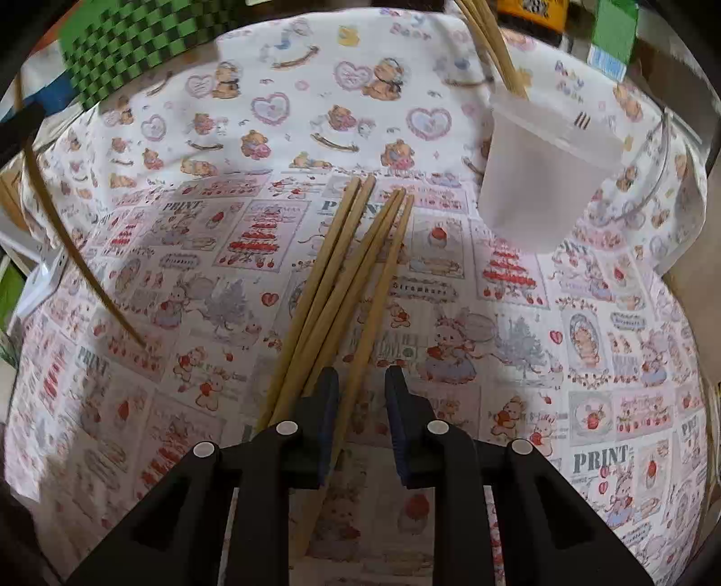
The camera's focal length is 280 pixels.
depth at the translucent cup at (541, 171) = 4.8in
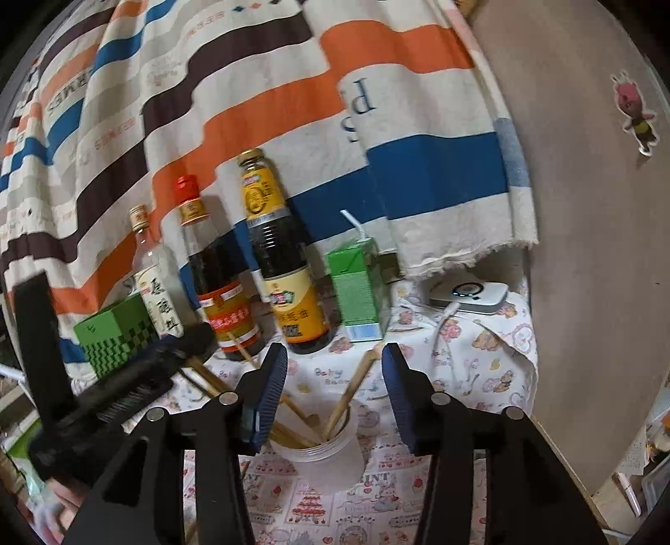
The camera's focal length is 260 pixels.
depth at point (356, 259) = 10.3in
